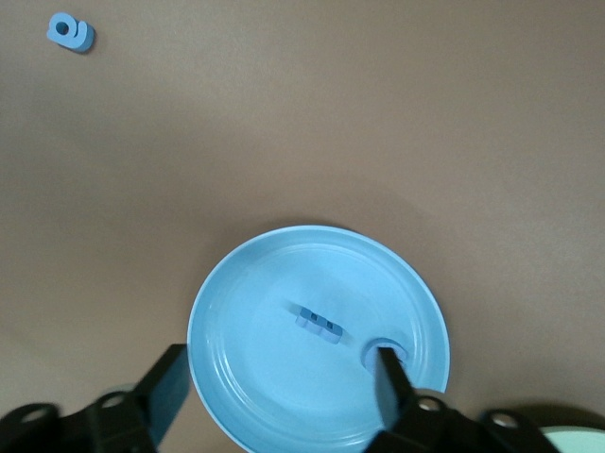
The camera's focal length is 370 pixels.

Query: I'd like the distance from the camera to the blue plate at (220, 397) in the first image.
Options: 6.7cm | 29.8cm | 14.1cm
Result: 29.8cm
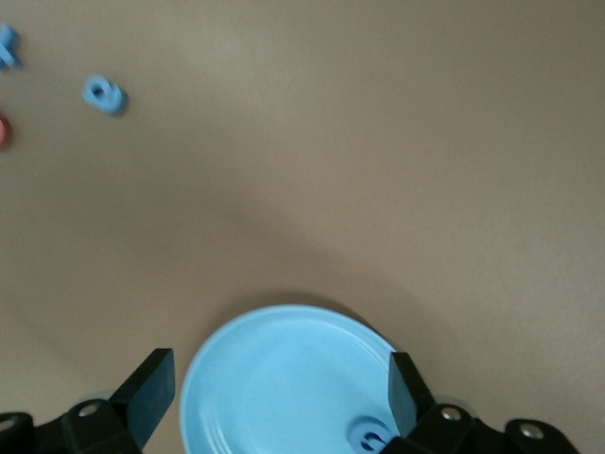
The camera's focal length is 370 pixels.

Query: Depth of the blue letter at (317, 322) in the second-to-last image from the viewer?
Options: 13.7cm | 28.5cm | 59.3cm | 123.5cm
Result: 28.5cm
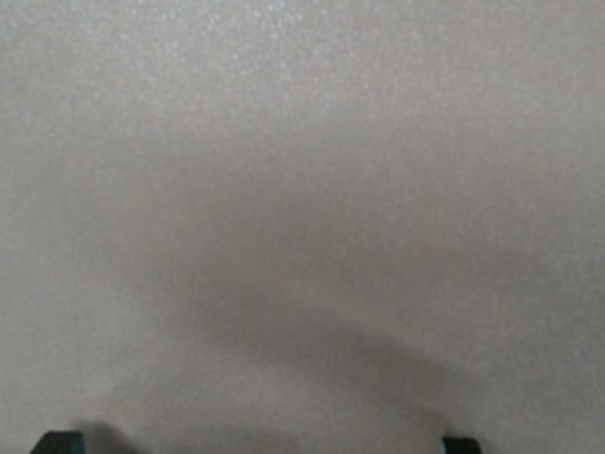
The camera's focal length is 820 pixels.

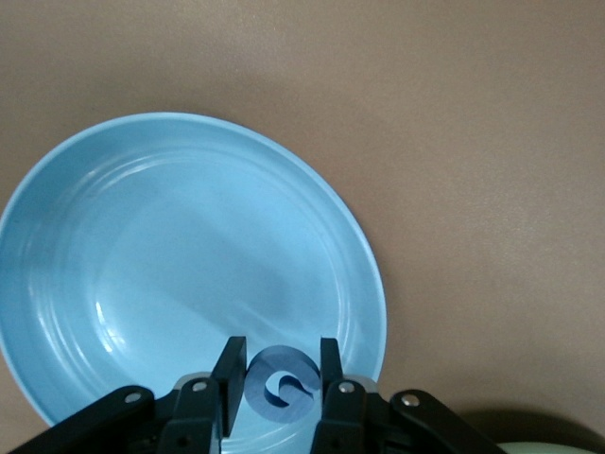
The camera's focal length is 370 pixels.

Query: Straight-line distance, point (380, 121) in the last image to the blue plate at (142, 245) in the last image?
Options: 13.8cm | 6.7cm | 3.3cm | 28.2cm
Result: 13.8cm
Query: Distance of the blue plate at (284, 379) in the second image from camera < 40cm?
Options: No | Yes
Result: Yes
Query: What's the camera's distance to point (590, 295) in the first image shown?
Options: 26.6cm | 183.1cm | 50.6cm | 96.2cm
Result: 26.6cm
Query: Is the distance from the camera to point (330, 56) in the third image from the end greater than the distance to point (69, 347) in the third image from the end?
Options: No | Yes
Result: No
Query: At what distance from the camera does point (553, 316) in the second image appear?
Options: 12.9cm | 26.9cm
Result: 26.9cm
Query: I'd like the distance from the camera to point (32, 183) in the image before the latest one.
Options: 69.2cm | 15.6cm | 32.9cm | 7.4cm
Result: 15.6cm
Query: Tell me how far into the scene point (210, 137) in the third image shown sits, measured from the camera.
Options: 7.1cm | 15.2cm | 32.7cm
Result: 15.2cm
